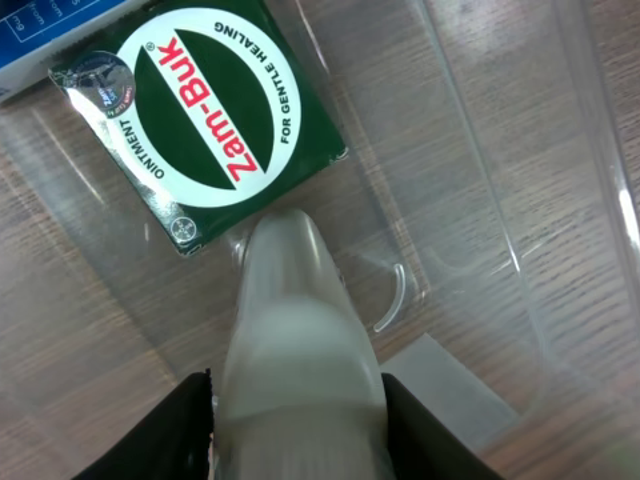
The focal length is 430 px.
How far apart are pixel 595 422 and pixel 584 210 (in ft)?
0.391

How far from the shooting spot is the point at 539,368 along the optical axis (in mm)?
218

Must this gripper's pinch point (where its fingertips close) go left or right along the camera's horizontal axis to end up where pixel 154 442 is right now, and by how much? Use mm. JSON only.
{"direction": "left", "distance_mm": 18}

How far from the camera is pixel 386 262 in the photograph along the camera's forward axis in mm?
183

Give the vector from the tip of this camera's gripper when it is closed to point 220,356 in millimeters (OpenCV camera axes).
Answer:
(-34, 13, 78)

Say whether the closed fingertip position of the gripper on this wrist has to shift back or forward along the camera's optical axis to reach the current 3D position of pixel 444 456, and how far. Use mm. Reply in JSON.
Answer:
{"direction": "back", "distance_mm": 34}

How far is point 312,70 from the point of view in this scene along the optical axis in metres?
0.158

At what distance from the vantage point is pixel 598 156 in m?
0.198

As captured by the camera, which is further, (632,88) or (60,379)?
(632,88)

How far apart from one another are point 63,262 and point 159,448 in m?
0.114

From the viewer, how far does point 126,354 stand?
16.3 cm

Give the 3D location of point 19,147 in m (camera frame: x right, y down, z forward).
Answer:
(-0.101, -0.031, 0.138)

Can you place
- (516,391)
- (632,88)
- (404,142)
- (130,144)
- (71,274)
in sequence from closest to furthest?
(130,144) → (71,274) → (404,142) → (632,88) → (516,391)

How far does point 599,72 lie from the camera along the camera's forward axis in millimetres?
188

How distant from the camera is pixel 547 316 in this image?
0.695ft

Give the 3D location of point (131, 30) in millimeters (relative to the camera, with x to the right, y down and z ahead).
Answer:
(-51, -57, 114)

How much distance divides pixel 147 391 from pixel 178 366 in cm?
1.6

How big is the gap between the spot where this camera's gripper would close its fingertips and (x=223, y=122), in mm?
76

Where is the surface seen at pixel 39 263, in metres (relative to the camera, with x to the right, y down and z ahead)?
(-0.100, 0.008, 0.148)

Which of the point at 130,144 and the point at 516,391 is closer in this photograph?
the point at 130,144

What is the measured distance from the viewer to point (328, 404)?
7.2cm

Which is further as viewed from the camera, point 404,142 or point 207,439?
point 404,142

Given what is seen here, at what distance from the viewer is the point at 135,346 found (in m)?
0.163

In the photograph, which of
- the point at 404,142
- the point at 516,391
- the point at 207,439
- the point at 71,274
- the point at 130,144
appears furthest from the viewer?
the point at 516,391

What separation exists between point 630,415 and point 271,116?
254mm

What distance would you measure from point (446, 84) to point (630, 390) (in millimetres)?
194
